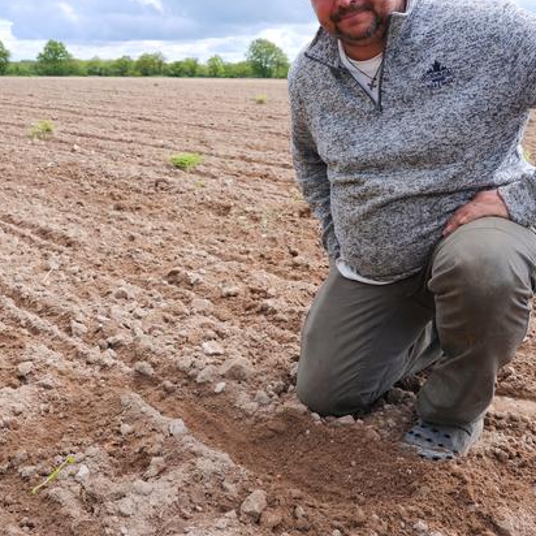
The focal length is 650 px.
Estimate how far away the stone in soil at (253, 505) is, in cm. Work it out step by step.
Edge pixels: (263, 489), (247, 517)
Physical span ≈ 10.2 cm
Span in pixels = √((263 - 247)² + (517 - 489)²) = 32 px
Depth = focal length · physical span / span in pixels = 650 · 10.2 / 32 = 207.2 cm
